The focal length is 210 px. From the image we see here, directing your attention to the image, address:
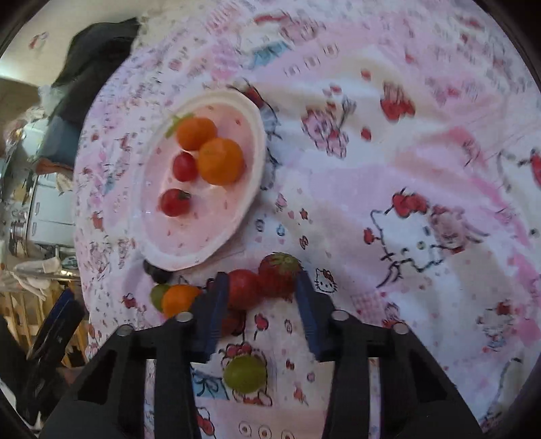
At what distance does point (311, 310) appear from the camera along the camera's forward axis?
8.4 cm

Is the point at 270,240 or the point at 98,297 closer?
the point at 270,240

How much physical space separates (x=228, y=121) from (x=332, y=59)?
121mm

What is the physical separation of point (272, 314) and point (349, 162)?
124mm

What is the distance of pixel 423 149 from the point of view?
10.1cm

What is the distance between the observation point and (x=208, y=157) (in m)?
0.165

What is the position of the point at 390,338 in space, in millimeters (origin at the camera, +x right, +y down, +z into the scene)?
(51, 45, 62)

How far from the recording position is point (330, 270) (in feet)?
0.407

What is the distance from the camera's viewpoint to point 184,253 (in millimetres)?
185

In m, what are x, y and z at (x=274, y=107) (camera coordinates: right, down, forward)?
(0.011, -0.104, 0.165)

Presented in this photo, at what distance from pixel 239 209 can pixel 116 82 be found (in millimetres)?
597

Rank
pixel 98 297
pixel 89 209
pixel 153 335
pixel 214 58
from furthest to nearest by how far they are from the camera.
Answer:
pixel 89 209, pixel 98 297, pixel 214 58, pixel 153 335

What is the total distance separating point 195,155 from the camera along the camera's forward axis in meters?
0.202

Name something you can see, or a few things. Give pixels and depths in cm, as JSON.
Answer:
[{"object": "strawberry", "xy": [278, 273], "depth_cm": 12.9}, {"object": "white plate", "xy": [257, 142], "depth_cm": 15.8}, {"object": "red tomato", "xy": [243, 292], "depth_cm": 14.2}]

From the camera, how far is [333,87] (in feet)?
0.433

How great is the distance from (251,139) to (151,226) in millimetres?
154

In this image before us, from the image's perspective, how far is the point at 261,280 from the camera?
0.447 ft

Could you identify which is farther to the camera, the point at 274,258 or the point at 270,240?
the point at 270,240
